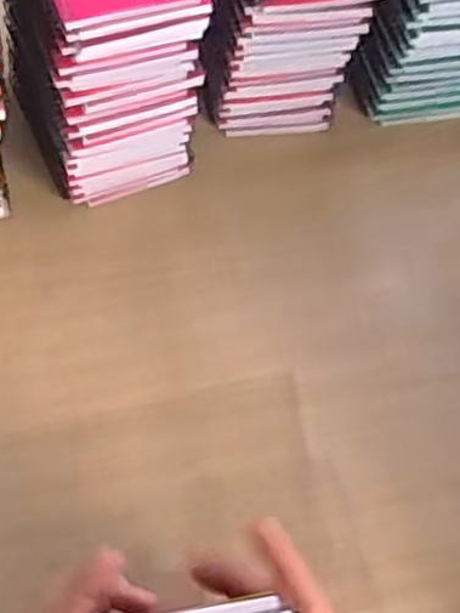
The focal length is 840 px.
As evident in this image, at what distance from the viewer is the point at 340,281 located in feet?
2.00

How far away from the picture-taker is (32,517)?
481mm

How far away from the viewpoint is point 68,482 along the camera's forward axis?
1.628 ft

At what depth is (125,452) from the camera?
512 mm

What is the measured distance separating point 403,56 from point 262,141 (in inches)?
4.57

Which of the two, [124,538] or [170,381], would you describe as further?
[170,381]

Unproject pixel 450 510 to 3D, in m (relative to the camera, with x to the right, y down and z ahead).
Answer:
(0.135, 0.126, 0.535)

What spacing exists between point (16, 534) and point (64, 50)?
0.28 meters

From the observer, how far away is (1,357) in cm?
52.7

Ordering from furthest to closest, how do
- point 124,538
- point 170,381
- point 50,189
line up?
point 50,189
point 170,381
point 124,538

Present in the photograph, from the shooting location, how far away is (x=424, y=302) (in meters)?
0.61

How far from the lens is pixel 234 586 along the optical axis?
0.41 meters

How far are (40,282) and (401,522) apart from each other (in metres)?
0.28

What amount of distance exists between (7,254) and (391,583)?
0.32 metres

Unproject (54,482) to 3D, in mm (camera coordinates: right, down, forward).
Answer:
(-106, 106, 494)

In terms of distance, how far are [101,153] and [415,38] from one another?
23.6 cm

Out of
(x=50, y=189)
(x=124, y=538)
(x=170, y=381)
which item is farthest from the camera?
(x=50, y=189)

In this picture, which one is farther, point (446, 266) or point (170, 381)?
point (446, 266)

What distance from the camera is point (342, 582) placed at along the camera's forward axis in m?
0.50

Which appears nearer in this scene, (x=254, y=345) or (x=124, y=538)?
(x=124, y=538)

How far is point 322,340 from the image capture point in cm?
58.0

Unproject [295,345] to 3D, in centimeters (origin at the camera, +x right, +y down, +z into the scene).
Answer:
(4.3, 2.7, 57.5)

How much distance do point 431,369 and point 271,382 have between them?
0.11m
